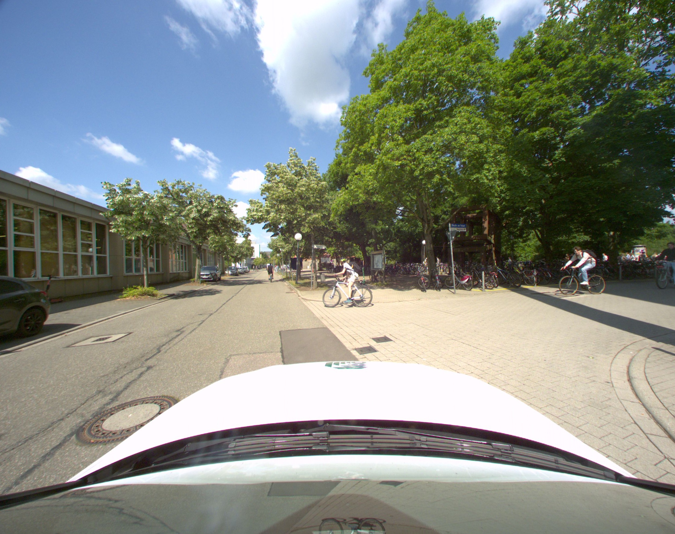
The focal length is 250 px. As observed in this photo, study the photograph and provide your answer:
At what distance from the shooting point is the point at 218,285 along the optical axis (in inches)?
866

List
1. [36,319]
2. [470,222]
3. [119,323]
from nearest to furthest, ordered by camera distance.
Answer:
[36,319] < [119,323] < [470,222]

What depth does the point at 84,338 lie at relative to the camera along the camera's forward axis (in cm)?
569

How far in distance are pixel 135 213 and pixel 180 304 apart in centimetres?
448

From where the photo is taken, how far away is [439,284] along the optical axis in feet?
37.7

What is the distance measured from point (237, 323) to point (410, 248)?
4155 cm

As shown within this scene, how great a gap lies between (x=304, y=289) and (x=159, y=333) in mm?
9437

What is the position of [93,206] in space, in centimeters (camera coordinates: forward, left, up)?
(1328, 1306, 308)

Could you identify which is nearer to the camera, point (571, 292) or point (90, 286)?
point (571, 292)

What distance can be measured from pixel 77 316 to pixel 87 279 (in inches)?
285

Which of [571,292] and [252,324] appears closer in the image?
[252,324]

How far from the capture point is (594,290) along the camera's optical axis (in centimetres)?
923

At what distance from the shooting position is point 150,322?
7231 millimetres

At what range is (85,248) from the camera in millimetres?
13699

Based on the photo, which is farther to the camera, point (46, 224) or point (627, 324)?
point (46, 224)

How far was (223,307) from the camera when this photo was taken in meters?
9.27

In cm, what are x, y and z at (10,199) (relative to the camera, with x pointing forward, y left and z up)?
(957, 1257, 245)

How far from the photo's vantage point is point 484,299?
8.77m

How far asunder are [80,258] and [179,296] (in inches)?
196

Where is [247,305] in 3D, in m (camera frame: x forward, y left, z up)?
(9.74, 3.65, -1.53)

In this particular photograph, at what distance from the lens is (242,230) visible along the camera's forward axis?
21851 millimetres

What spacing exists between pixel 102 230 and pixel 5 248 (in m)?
6.47

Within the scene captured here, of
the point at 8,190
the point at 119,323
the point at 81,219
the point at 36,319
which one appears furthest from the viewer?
the point at 81,219
